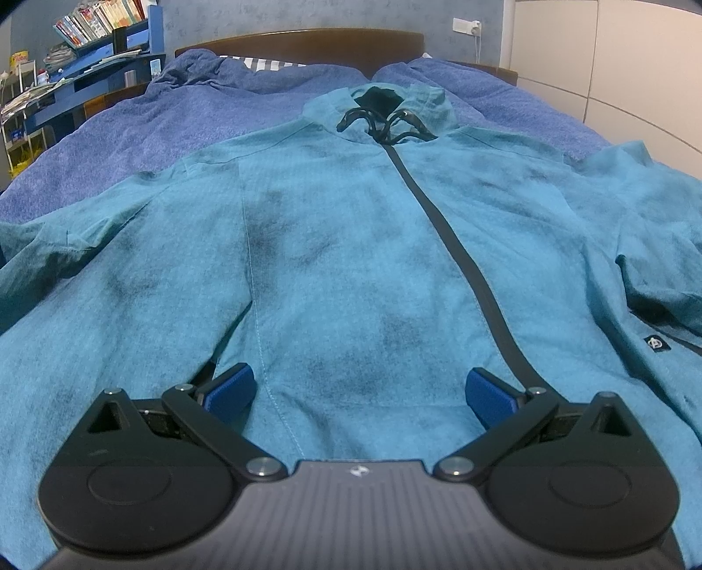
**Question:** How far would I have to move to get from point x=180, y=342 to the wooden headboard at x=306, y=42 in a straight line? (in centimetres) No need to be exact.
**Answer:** 195

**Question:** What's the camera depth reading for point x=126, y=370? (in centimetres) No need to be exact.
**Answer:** 14

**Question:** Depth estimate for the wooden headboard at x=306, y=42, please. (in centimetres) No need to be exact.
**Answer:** 143

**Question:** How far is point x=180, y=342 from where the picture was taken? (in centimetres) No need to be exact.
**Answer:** 17

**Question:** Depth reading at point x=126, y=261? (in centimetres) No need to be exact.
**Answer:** 21

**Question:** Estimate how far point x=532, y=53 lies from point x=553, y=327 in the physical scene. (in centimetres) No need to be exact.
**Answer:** 203

